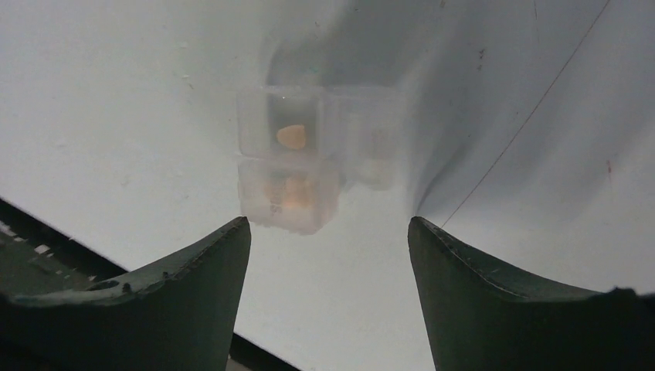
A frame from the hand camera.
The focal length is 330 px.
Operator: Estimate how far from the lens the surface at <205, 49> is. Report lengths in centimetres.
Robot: 14.7 cm
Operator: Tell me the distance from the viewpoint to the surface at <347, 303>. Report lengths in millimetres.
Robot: 173 mm
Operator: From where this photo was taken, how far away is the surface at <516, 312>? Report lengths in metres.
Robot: 0.064 m
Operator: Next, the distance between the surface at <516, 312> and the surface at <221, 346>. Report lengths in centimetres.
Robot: 9.1 cm
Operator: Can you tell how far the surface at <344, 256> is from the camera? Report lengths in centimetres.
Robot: 16.6 cm
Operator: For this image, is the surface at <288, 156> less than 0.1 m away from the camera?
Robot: No
